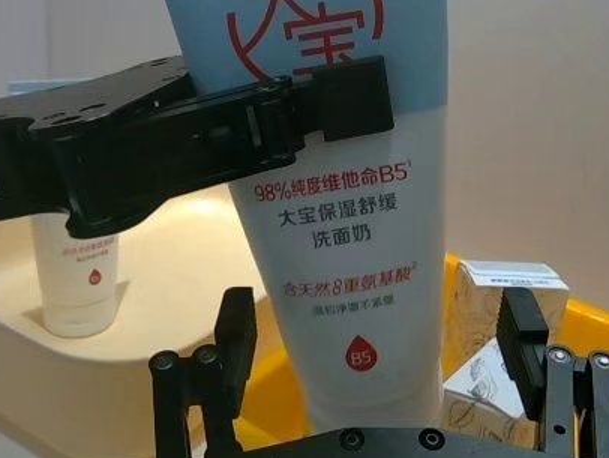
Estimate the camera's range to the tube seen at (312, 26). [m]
0.139m
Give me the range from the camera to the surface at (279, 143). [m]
0.150m
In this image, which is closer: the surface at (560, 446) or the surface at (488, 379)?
the surface at (560, 446)
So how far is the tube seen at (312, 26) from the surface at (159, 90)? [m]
0.040m
